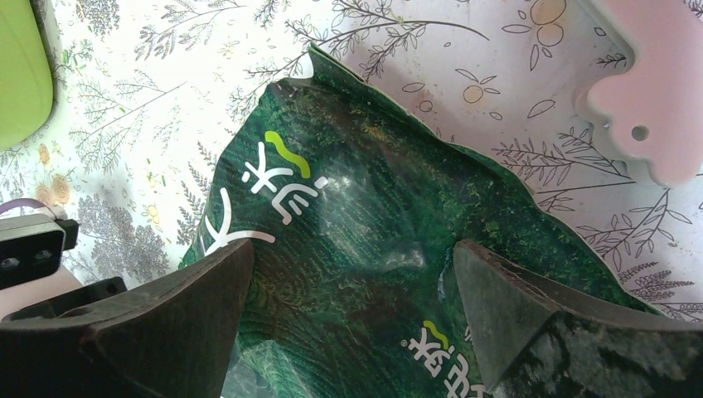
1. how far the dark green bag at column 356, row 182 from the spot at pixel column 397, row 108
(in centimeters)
approximately 3.7 cm
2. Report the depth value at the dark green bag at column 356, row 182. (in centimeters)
approximately 14.1 cm
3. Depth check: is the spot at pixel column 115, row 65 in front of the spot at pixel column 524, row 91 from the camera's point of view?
no
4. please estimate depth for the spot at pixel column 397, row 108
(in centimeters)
approximately 14.9 cm
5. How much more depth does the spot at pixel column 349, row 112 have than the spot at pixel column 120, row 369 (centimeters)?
approximately 7.9 cm
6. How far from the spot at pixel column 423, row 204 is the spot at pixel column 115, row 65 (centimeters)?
approximately 27.2 cm
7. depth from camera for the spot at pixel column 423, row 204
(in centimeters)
approximately 13.9 cm
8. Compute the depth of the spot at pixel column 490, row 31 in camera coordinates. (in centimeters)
approximately 15.5 cm
